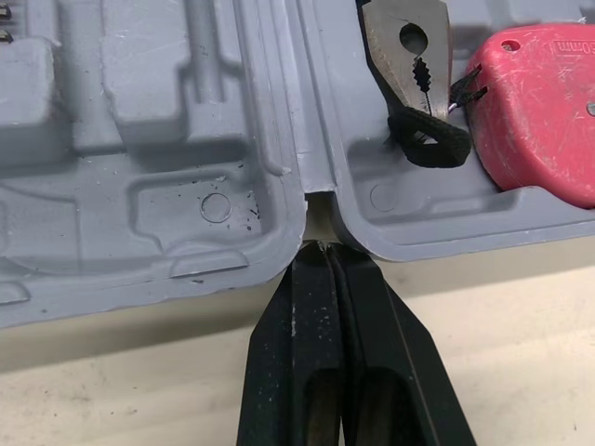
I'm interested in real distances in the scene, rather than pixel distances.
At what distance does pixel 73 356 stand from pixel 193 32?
0.091 meters

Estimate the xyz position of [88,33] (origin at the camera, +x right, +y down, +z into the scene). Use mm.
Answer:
(-57, -52, 97)

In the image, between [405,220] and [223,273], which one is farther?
[405,220]

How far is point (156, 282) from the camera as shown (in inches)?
3.13

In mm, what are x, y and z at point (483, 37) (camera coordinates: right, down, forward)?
(60, -62, 117)

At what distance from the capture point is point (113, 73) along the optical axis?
0.297 ft

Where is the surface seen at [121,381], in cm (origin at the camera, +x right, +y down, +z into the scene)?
(-4.5, 4.0, 9.3)

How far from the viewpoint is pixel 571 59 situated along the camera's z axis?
0.364ft

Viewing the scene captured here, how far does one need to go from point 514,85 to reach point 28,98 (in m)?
0.129

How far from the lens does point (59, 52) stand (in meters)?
0.093

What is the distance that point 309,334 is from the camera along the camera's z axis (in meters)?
0.062

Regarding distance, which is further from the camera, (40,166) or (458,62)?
(458,62)

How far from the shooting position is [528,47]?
4.30 inches

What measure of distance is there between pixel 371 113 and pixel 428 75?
0.83 inches

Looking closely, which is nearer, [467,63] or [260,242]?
[260,242]

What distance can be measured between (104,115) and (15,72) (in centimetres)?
2.1

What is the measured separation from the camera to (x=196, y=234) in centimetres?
9.7

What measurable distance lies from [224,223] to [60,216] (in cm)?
4.0

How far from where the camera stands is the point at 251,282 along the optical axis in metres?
0.081

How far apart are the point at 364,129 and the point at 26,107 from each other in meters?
0.083

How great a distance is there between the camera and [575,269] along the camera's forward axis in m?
0.122
